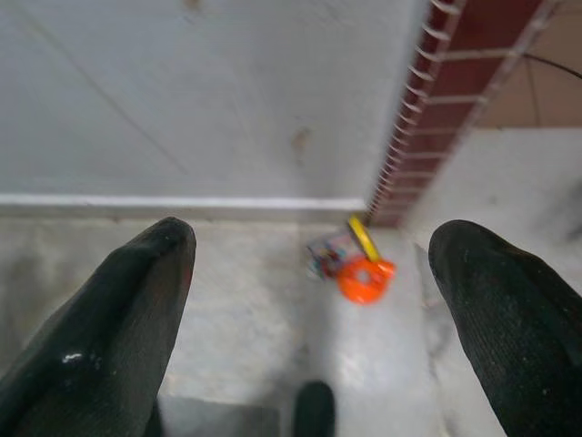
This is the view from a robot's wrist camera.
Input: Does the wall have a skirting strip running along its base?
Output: Yes, it does.
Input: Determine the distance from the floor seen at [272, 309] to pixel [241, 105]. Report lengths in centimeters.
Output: 40.5 cm.
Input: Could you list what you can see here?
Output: Two dark gripper fingers, a pale floor, a light wall, a reddish-brown tiled strip, and a small pile with an orange item, a yellow item and a multicoloured packet-like item
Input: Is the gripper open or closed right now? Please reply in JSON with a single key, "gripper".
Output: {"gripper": "open"}
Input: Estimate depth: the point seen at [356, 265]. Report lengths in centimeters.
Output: 64.6 cm.
